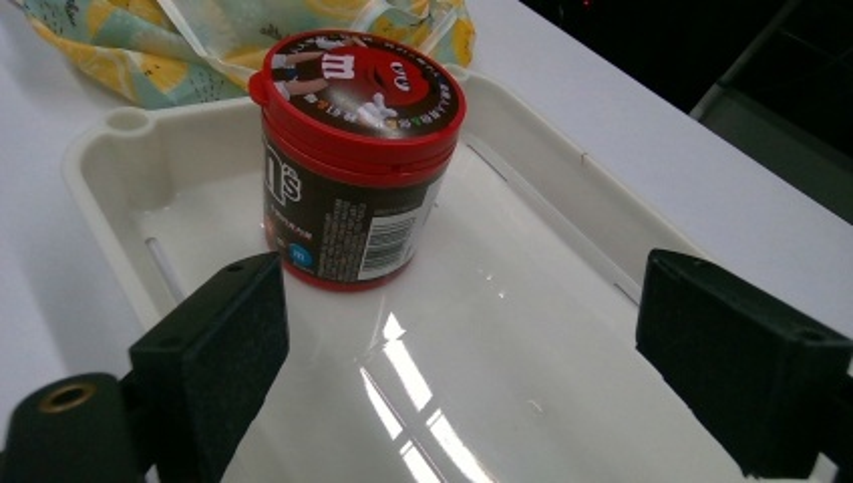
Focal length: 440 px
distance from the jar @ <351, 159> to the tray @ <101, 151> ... 9 centimetres.
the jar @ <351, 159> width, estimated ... 6 centimetres.
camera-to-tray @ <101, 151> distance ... 15 centimetres.
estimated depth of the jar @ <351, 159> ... 12 centimetres.
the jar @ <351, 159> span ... 9 centimetres.
